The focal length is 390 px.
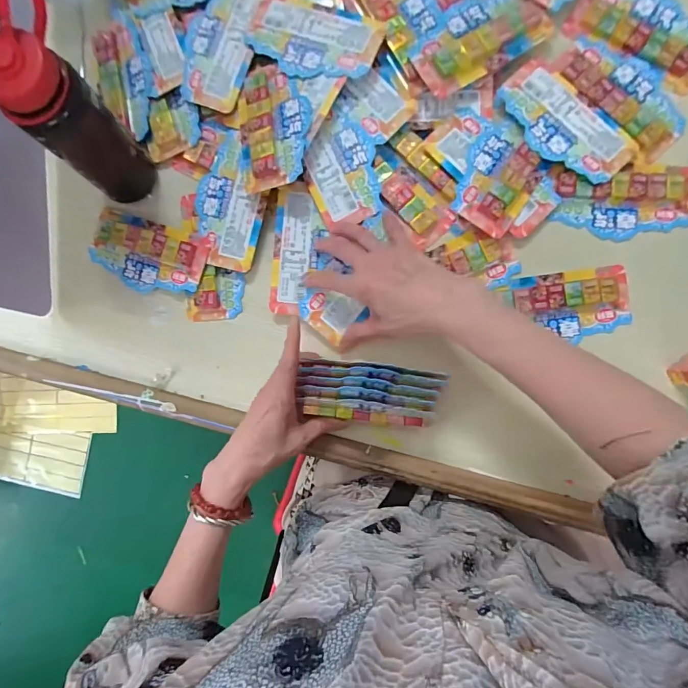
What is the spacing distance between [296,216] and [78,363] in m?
0.30

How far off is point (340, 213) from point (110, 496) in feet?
3.64

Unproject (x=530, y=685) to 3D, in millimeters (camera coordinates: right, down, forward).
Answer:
(72, 133, 147)

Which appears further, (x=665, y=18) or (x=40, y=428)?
(x=40, y=428)

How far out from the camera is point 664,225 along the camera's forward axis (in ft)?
1.46

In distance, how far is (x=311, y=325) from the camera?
0.43 meters

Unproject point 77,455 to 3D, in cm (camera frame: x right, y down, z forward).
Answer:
(-77.2, 32.2, 106.2)

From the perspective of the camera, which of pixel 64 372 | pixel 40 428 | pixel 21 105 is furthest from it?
pixel 40 428

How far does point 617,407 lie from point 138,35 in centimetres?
60.6

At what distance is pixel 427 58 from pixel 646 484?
0.43 m

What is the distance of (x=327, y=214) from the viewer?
17.31 inches

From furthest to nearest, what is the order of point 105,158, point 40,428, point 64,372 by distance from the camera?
1. point 40,428
2. point 64,372
3. point 105,158

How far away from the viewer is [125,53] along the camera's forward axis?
1.510 feet

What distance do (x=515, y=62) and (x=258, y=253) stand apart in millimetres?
331

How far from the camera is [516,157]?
434mm

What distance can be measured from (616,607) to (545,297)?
282 millimetres

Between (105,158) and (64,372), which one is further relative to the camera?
(64,372)

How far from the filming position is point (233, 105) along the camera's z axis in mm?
450

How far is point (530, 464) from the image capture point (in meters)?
0.43

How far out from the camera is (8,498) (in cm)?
102.7

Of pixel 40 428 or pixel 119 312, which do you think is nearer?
pixel 119 312

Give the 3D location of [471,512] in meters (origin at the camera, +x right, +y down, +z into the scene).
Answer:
(0.130, 0.176, 0.404)

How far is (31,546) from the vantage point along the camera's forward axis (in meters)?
1.08
